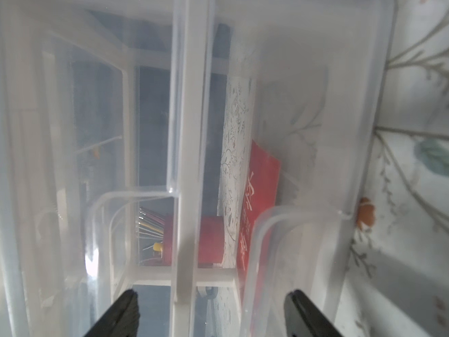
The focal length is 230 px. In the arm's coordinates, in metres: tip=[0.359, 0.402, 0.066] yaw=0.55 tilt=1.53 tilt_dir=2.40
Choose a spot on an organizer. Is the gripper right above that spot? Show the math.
Organizer: pixel (15, 53)
Where the gripper would land: (216, 303)
Error right in the image ≈ 0.065 m, after correcting for the viewing angle (in raw pixels, the point is left of the landing spot)
Error up in the image ≈ 0.051 m
Image right, in the arm's axes = (cos(yaw), sin(yaw)) = (cos(0.55), sin(0.55)) = (0.853, 0.523)
Image up, in the arm's axes = (-sin(yaw), cos(yaw)) = (-0.523, 0.853)
Move = error right × image right + error up × image up = 0.065 × (0.853, 0.523) + 0.051 × (-0.523, 0.853) = (0.029, 0.077) m
Target = tip + move = (0.359, 0.402) + (0.029, 0.077) = (0.388, 0.479) m
Distance to move = √(0.029² + 0.077²) = 0.082 m
Lined up (within 0.02 m)? 0.082 ≥ 0.02, so no
